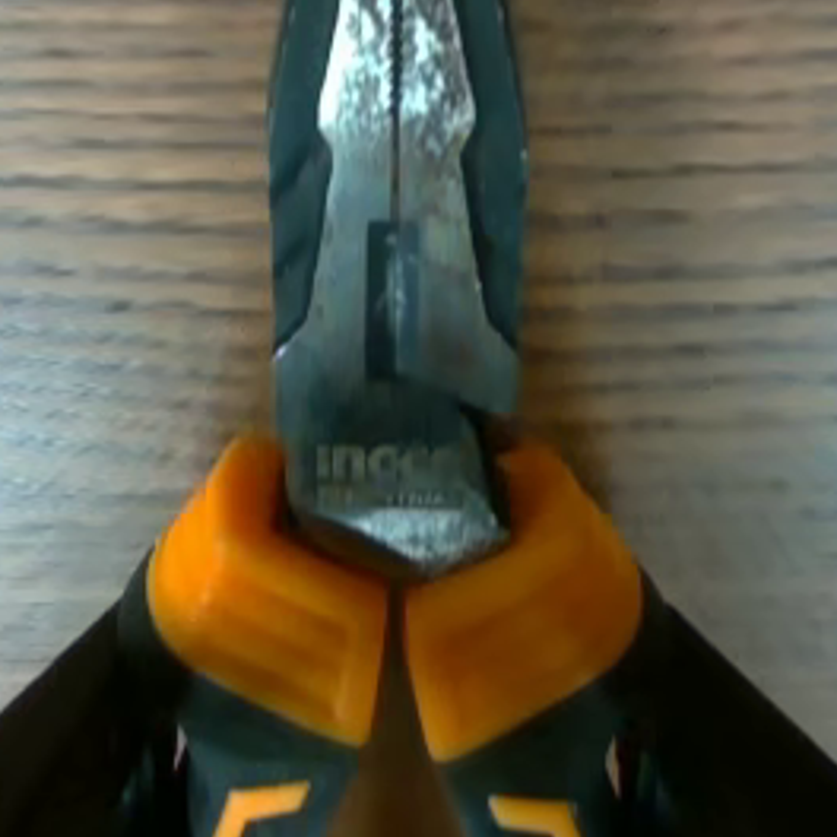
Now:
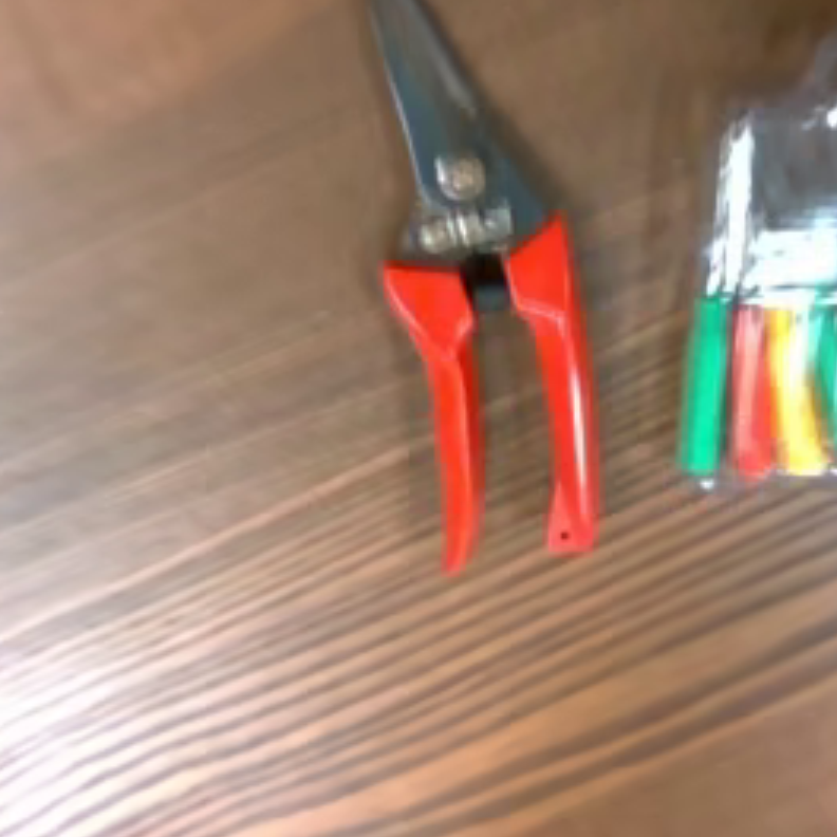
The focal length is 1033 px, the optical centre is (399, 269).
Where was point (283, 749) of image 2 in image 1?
out of view
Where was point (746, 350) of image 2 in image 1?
out of view
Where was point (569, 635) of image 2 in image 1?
out of view
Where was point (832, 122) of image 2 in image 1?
out of view
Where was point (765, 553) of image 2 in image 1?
out of view
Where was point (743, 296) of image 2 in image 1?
out of view
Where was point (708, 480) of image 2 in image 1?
out of view
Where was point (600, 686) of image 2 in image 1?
out of view
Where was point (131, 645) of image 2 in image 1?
out of view
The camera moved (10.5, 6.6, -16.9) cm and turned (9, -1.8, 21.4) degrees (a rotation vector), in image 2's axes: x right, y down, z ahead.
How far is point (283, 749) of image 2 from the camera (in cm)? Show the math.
In image 1: out of view, so can't triangulate
Depth by eye ≈ 32.4 cm
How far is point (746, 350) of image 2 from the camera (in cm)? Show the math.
In image 1: out of view, so can't triangulate
Depth by eye ≈ 28.5 cm
